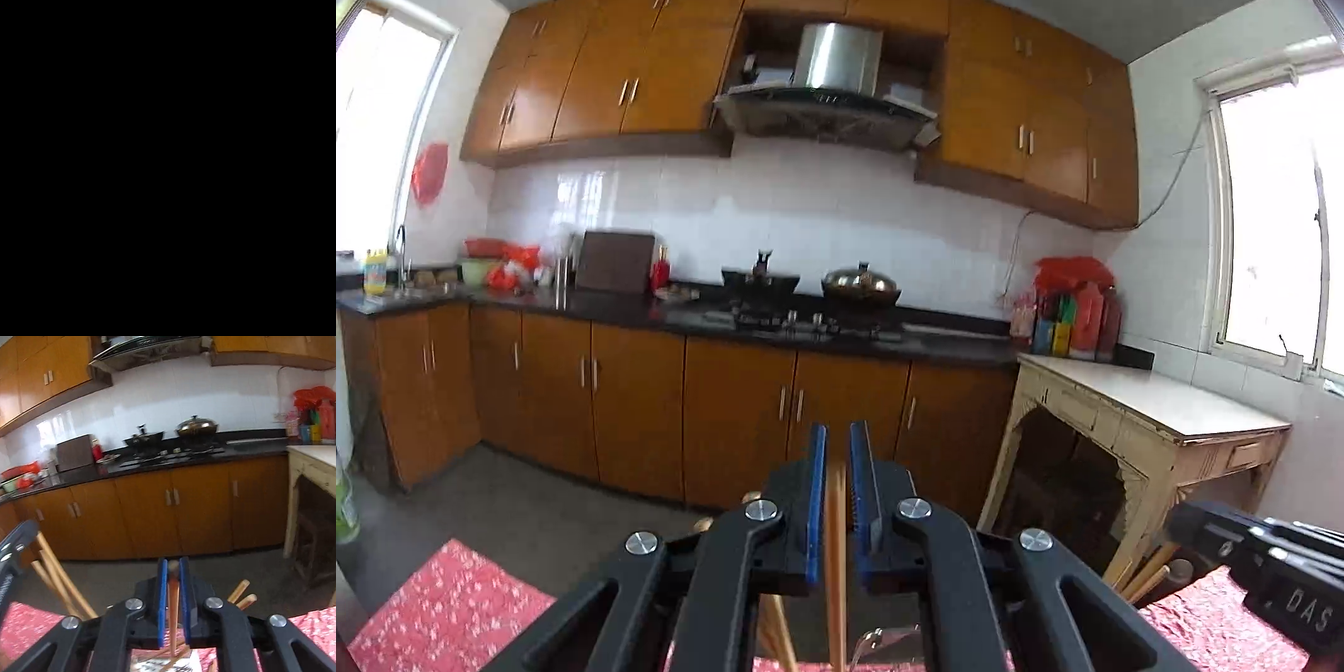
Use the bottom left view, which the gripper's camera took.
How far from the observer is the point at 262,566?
1242 millimetres

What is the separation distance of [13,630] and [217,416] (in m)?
1.796

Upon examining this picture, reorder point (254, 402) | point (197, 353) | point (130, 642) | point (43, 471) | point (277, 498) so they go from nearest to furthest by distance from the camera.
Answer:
point (130, 642) < point (277, 498) < point (197, 353) < point (254, 402) < point (43, 471)

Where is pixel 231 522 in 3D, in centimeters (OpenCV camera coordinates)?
(41.6, 12.2, 131.6)

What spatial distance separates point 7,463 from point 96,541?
1.690 meters

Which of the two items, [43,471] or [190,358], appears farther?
[43,471]

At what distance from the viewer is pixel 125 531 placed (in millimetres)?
1447

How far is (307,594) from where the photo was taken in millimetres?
911

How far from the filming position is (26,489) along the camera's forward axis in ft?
5.222

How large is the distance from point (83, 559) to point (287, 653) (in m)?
1.839

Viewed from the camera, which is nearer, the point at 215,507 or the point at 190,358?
the point at 215,507

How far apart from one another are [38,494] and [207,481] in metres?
1.293

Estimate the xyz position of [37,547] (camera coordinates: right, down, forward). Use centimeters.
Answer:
(-125.8, 40.3, 166.7)

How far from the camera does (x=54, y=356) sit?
115.7 cm

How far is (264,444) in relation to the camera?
4.394 ft

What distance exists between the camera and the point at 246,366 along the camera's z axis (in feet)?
4.450

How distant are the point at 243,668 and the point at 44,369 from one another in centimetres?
195.6

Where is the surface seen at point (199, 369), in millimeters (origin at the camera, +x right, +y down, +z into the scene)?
(253, -1106, 1428)

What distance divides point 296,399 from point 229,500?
1099 millimetres

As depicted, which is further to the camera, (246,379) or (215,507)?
(246,379)

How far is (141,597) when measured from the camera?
84 millimetres

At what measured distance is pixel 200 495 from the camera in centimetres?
126.7

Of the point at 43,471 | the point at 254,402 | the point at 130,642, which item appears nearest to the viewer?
the point at 130,642
